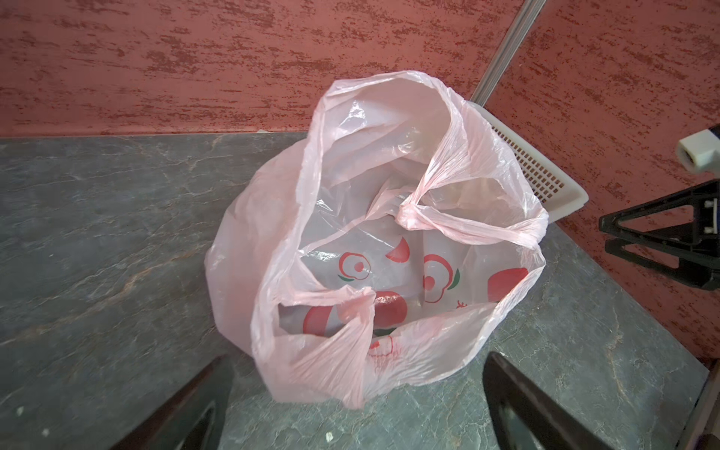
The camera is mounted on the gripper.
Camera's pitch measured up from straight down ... 44 degrees
